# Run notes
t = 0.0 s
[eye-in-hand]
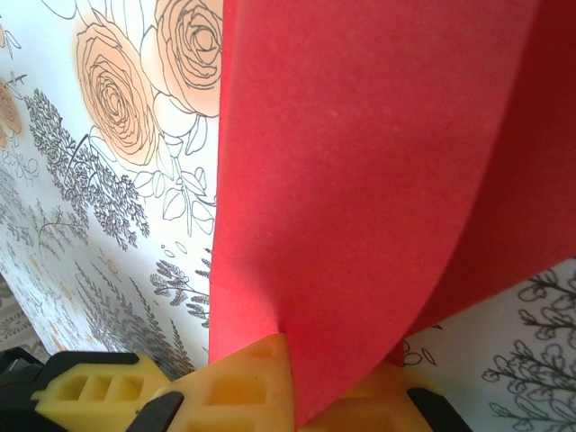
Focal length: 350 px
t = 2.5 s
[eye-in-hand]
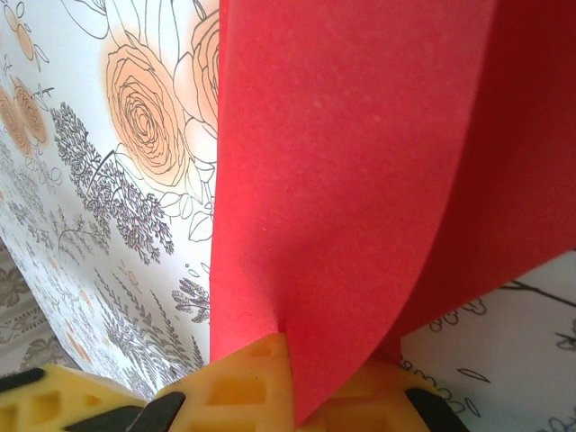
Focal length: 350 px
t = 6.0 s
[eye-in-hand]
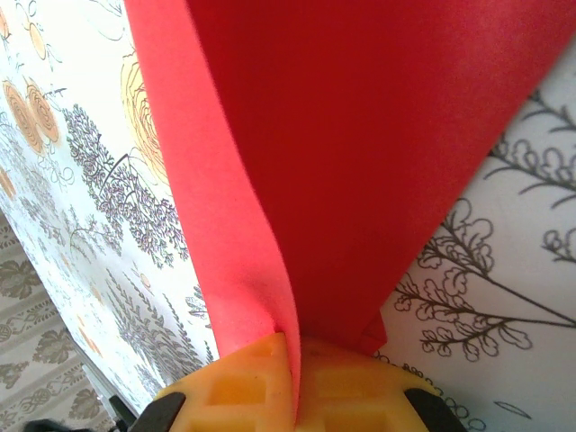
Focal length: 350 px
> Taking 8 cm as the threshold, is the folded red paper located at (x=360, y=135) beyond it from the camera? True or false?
false
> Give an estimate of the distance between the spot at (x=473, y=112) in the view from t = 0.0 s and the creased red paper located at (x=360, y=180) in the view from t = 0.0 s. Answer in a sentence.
The estimated distance from the creased red paper located at (x=360, y=180) in the view from t = 0.0 s to the spot at (x=473, y=112) in the view from t = 0.0 s is 1.8 cm.
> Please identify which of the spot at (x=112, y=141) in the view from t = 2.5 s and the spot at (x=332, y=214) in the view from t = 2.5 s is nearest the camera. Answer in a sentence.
Of the spot at (x=112, y=141) in the view from t = 2.5 s and the spot at (x=332, y=214) in the view from t = 2.5 s, the lower depth value goes to the spot at (x=332, y=214) in the view from t = 2.5 s.
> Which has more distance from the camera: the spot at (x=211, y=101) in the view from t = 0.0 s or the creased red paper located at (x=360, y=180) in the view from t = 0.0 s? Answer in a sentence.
Of the creased red paper located at (x=360, y=180) in the view from t = 0.0 s and the spot at (x=211, y=101) in the view from t = 0.0 s, the camera is farther from the spot at (x=211, y=101) in the view from t = 0.0 s.
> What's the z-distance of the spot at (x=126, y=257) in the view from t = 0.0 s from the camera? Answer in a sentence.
From the look of it, the spot at (x=126, y=257) in the view from t = 0.0 s is 14.6 cm from the camera.
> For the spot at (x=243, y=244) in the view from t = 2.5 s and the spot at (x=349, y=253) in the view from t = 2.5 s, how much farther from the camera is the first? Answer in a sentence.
The range offset of the spot at (x=243, y=244) in the view from t = 2.5 s beyond the spot at (x=349, y=253) in the view from t = 2.5 s is 2.2 cm.
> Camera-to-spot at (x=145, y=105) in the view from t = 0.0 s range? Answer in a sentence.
In camera coordinates, the spot at (x=145, y=105) in the view from t = 0.0 s has a depth of 9.0 cm.
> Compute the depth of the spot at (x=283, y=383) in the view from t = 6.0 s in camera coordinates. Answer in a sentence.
Measured from the camera, the spot at (x=283, y=383) in the view from t = 6.0 s is 6.4 cm away.
